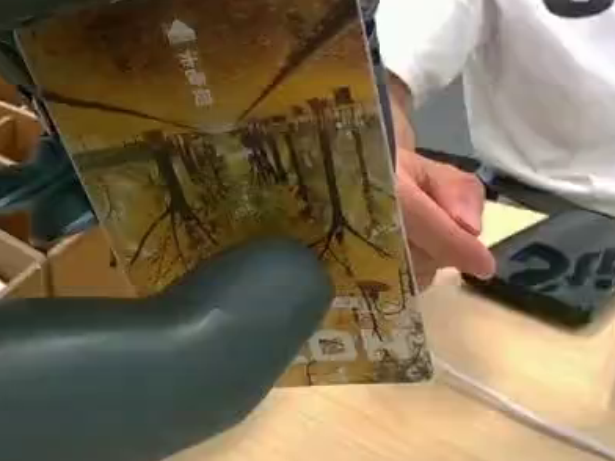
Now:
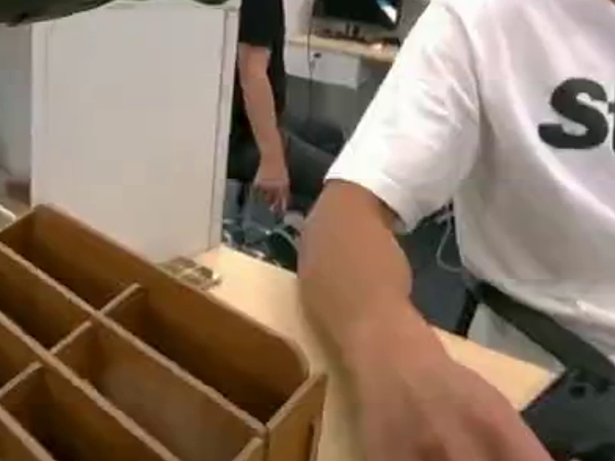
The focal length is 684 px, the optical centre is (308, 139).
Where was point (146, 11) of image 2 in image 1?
out of view
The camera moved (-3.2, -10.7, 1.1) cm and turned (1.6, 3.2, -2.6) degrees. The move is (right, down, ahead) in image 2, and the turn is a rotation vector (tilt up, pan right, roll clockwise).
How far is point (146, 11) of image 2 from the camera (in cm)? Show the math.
Same point in image 1: out of view, so can't triangulate
Depth by eye ≈ 56.2 cm
